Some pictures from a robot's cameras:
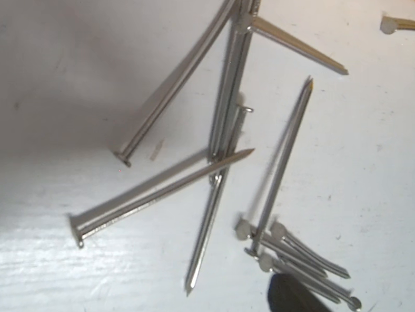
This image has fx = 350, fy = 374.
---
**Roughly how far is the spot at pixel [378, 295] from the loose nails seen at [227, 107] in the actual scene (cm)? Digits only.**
17.4

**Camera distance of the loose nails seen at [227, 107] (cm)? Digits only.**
13.8

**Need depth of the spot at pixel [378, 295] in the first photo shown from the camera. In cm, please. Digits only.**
25.8

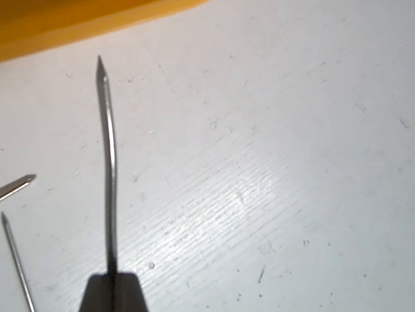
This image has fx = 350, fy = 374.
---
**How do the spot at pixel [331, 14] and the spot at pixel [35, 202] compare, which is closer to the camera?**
spot at pixel [35, 202]

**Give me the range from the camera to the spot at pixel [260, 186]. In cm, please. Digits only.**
22.2

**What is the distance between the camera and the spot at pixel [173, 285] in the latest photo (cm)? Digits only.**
21.6

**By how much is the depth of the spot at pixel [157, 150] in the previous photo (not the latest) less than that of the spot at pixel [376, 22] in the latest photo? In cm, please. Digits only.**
9.9

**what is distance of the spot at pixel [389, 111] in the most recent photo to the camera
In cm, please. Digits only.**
24.3

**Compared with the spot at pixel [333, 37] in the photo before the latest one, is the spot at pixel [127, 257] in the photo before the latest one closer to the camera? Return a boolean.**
True

